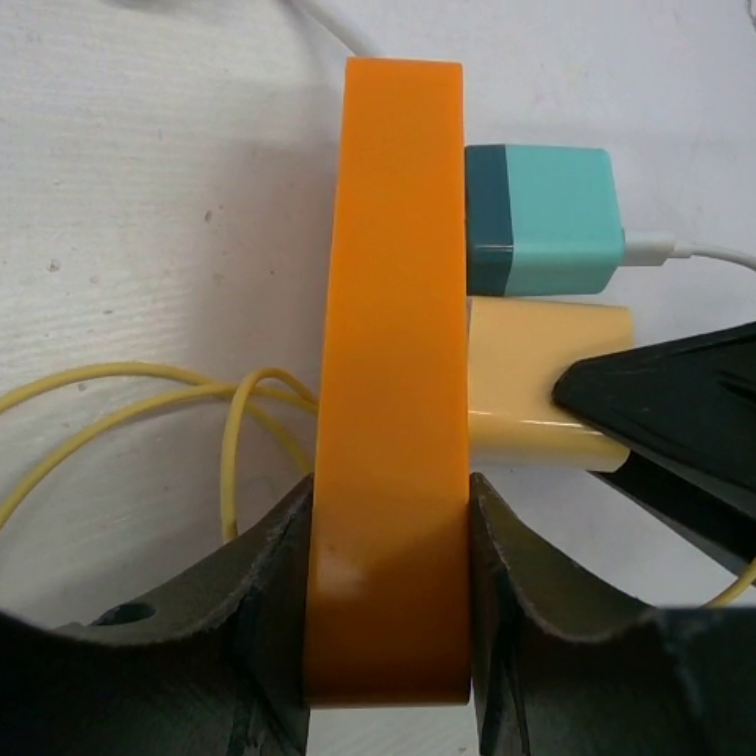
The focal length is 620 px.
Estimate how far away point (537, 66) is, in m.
0.286
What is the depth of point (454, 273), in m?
0.137
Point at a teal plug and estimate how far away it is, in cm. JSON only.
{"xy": [545, 235], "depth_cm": 16.8}
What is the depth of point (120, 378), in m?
0.160
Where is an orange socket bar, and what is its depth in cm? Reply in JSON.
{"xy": [388, 605], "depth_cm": 11.3}
